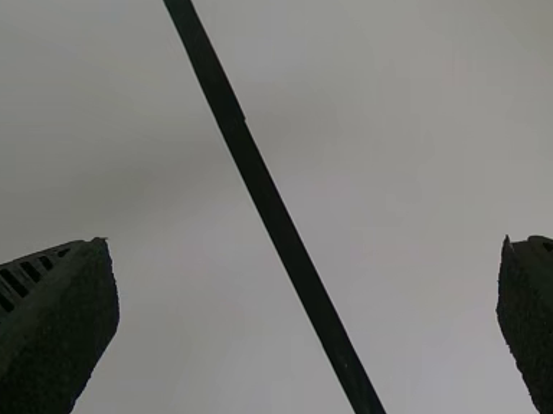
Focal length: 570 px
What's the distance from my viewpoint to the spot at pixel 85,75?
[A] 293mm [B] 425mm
B
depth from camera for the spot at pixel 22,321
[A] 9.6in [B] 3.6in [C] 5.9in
B
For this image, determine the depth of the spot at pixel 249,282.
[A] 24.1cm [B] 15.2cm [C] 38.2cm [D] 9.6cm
C
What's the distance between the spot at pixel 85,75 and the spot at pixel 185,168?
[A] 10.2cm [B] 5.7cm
A
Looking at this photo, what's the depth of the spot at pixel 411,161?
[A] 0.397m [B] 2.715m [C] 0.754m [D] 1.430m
A
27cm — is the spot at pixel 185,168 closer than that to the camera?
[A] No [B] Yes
A
